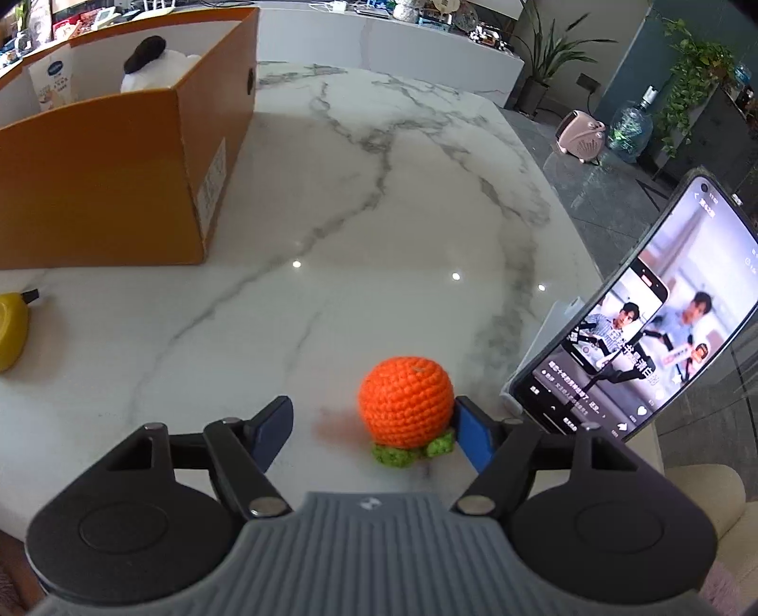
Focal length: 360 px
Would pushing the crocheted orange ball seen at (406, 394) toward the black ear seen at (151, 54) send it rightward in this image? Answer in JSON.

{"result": "no"}

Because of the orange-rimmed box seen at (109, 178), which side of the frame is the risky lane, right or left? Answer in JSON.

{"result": "left"}

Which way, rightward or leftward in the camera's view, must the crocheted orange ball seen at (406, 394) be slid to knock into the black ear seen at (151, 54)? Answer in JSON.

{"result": "leftward"}

